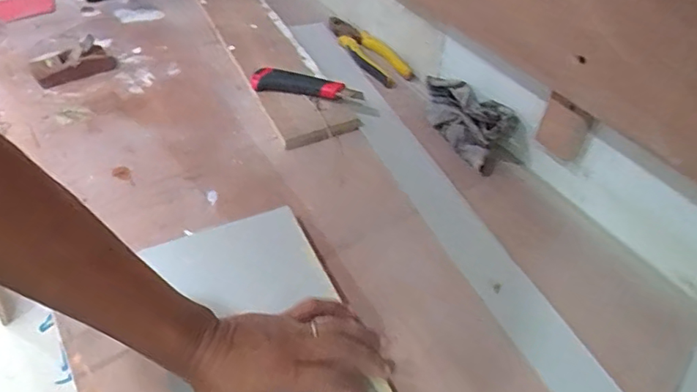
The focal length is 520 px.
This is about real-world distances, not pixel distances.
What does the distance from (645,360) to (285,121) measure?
508mm

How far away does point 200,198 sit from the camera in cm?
63.9

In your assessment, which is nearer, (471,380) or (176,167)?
(471,380)

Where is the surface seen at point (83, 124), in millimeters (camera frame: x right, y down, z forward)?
(-372, -100, 724)

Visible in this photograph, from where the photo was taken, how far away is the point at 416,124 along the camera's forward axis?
748mm

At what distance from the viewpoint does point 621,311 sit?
537 millimetres

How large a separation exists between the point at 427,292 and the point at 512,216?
0.163m

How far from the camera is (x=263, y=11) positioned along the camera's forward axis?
0.927 meters

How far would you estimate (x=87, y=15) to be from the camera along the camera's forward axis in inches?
37.03

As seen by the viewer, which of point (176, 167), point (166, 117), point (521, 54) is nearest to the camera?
point (521, 54)

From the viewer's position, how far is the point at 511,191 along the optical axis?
65.2 centimetres

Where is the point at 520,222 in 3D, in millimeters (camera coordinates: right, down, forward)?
(208, 32, 621)

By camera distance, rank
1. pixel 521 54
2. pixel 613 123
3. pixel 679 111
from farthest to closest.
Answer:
pixel 521 54
pixel 613 123
pixel 679 111

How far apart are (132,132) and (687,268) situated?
0.705m

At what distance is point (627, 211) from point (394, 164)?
11.12 inches

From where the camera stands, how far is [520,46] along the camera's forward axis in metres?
0.556

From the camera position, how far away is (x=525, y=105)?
663 millimetres

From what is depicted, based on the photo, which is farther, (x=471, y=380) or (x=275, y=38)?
(x=275, y=38)

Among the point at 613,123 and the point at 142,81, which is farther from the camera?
the point at 142,81

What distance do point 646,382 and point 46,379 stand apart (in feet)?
4.630

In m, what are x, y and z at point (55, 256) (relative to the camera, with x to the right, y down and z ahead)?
(-0.206, 0.042, 0.361)

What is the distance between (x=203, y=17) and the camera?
0.924m

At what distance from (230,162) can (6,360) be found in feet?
3.726
